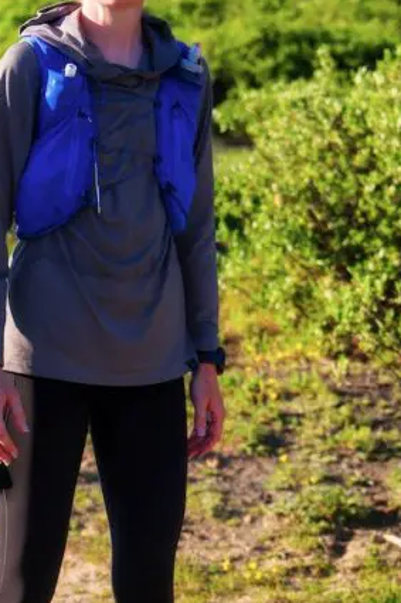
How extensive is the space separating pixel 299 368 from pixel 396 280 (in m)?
1.98

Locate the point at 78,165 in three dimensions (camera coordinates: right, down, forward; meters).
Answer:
(-0.32, -0.36, 4.13)

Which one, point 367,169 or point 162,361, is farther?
point 367,169

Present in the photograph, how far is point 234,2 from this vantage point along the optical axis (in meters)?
32.4

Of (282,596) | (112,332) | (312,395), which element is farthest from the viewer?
(312,395)

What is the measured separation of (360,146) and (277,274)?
0.92 m

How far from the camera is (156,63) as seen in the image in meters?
4.24

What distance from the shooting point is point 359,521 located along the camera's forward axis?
329 inches

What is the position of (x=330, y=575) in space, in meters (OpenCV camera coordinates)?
(0.63, 1.32, 7.83)

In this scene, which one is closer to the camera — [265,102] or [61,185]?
[61,185]

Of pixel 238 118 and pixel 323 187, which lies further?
pixel 238 118

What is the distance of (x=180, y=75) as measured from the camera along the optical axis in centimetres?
430

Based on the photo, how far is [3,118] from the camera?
411 cm

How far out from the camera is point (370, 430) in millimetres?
9372

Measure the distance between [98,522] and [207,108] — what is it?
171 inches

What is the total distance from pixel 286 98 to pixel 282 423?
75.6 inches

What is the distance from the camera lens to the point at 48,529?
13.8 ft

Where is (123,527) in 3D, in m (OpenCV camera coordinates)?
(-0.20, 0.60, 4.26)

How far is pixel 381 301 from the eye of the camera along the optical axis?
28.1 ft

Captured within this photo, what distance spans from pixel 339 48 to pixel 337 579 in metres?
17.8

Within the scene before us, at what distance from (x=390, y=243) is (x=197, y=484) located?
5.55 feet

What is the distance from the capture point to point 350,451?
359 inches

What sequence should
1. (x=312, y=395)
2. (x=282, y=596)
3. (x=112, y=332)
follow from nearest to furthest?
(x=112, y=332), (x=282, y=596), (x=312, y=395)
